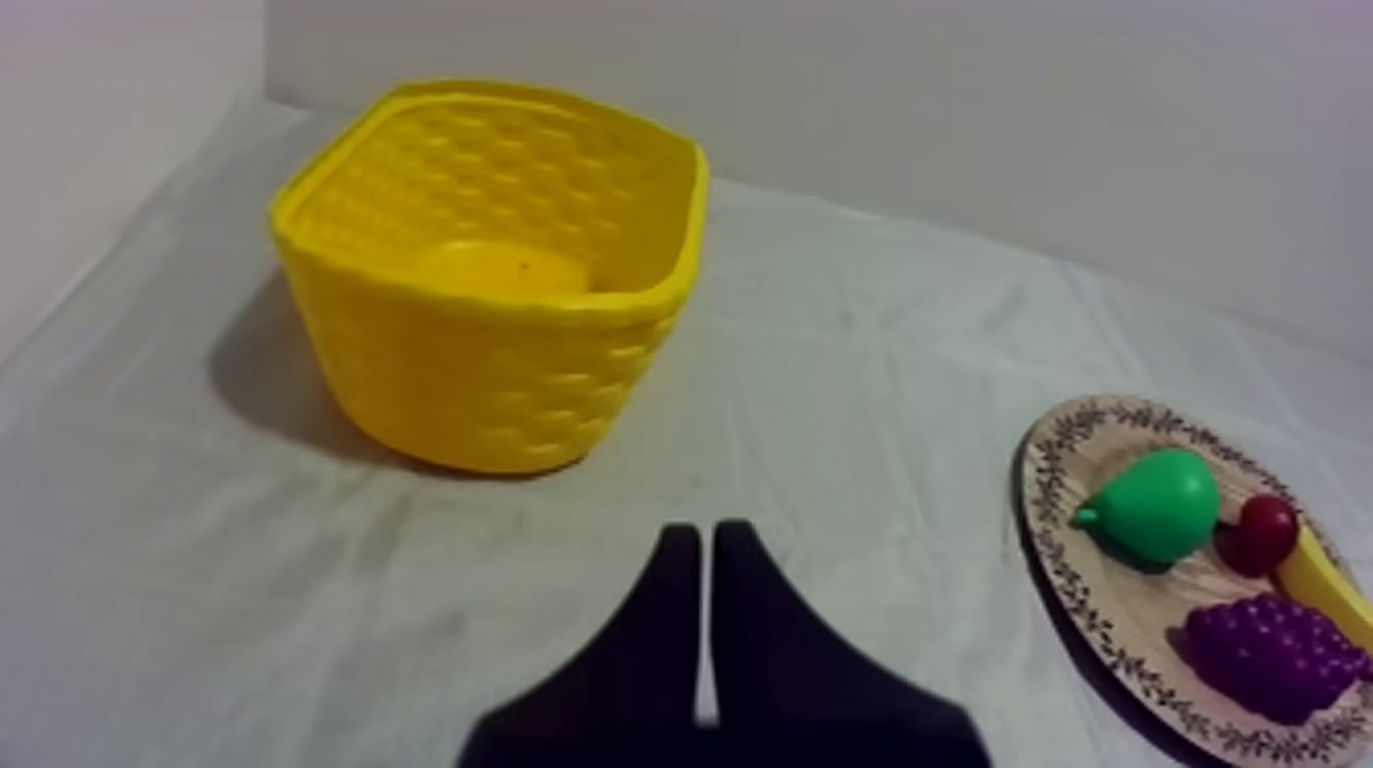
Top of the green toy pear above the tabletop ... 0.06 m
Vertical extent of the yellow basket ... 0.11 m
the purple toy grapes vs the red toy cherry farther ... the red toy cherry
